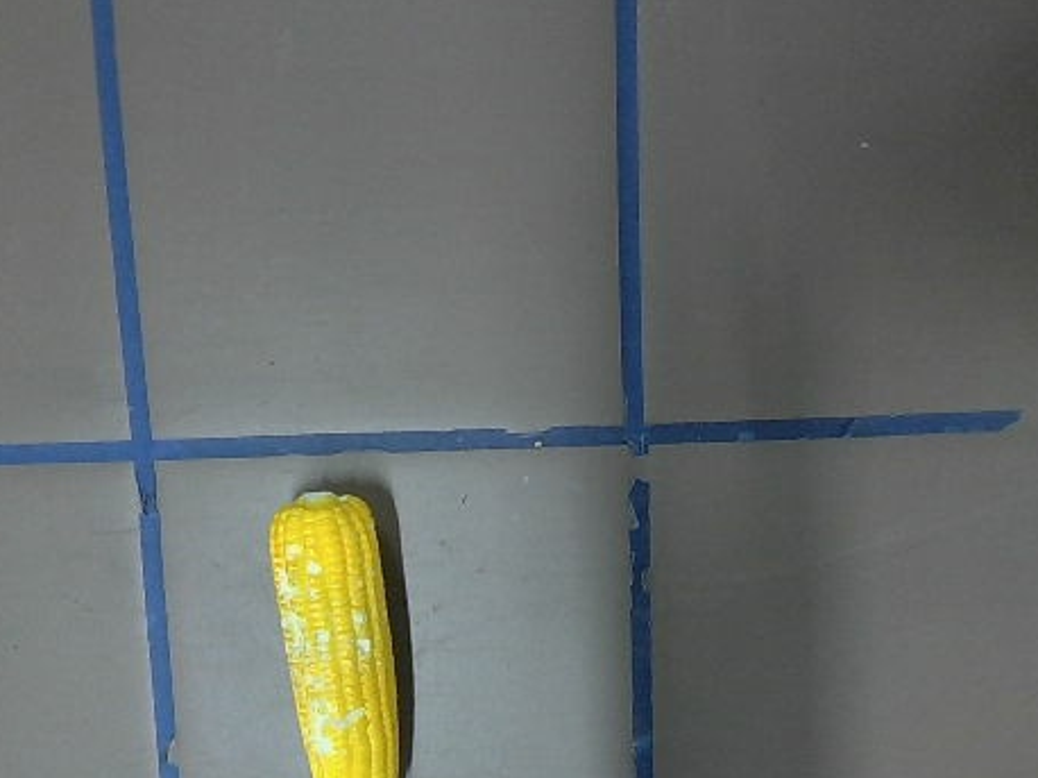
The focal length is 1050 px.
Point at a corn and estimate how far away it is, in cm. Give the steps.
Position in the image: (325, 538)
Endpoints: (294, 687), (392, 671)
Size in the image = √((392 - 294)² + (687 - 671)²) = 99 px
True size ≈ 4.5 cm
Depth = focal length × true size / size in the image = 1050 × 4.5 / 99 = 47.7 cm
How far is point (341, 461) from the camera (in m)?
0.512
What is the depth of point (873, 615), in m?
0.523
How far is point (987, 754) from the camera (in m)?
0.533
